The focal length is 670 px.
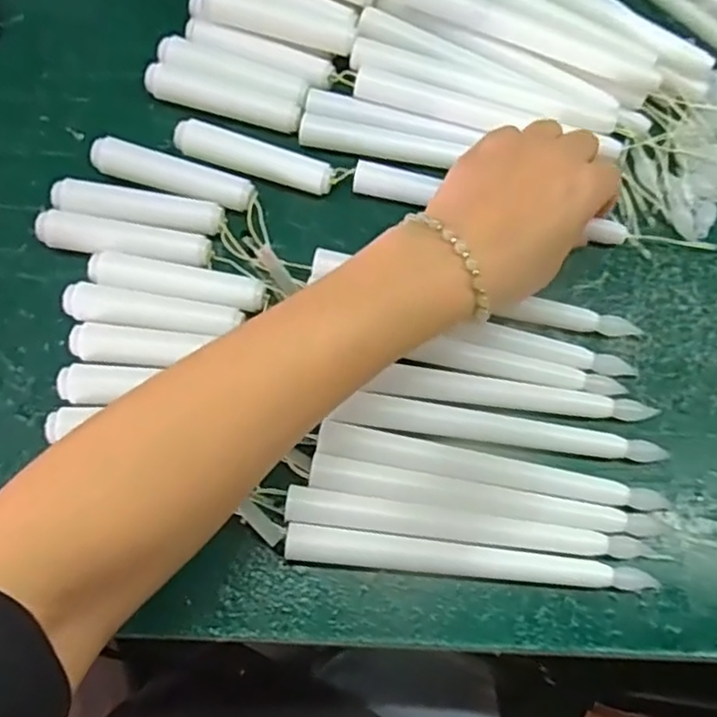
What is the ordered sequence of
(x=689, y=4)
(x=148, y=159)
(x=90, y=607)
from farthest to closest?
(x=689, y=4) → (x=148, y=159) → (x=90, y=607)

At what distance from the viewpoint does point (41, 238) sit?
35.8 cm

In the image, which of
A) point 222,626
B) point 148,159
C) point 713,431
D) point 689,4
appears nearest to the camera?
point 222,626

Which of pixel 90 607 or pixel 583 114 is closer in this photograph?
pixel 90 607

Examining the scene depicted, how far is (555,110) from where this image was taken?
14.98 inches

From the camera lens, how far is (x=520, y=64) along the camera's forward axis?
387mm

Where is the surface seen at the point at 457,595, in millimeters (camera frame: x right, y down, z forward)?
(46, 111, 307)

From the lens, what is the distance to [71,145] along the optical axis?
0.394 m

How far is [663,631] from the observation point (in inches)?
11.89

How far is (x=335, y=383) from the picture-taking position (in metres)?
0.264

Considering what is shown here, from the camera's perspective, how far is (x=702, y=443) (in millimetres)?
336

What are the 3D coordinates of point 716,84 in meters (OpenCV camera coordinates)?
(0.210, -0.159, 0.406)

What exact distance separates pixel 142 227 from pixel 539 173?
203mm

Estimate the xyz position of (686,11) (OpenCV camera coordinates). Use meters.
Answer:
(0.198, -0.208, 0.421)

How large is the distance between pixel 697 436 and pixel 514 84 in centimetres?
21.3

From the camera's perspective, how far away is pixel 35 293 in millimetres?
364

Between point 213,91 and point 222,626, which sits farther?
point 213,91

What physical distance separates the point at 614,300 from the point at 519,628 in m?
0.179

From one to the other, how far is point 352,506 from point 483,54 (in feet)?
0.849

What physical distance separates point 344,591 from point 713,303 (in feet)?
0.814

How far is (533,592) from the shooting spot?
307 mm

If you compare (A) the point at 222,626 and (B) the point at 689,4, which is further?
(B) the point at 689,4

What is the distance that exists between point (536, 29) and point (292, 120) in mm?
144
